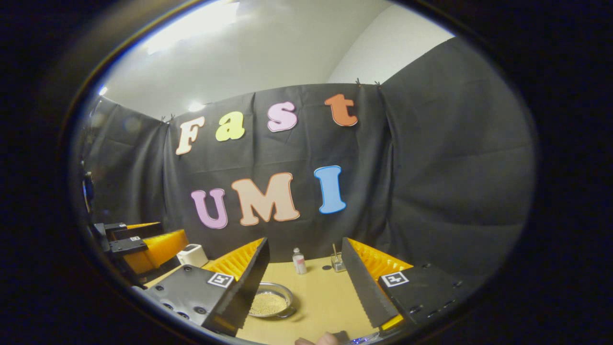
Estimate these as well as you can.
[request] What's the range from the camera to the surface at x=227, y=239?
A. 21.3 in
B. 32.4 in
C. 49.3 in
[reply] B.
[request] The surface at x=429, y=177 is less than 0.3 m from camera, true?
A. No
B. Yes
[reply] A.
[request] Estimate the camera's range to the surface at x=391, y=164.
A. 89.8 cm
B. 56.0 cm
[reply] A.
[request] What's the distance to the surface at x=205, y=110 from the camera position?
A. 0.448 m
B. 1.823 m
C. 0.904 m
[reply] C.
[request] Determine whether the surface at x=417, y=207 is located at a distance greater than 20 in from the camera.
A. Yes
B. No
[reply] A.
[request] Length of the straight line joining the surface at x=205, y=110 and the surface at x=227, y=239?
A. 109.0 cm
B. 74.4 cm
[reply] A.
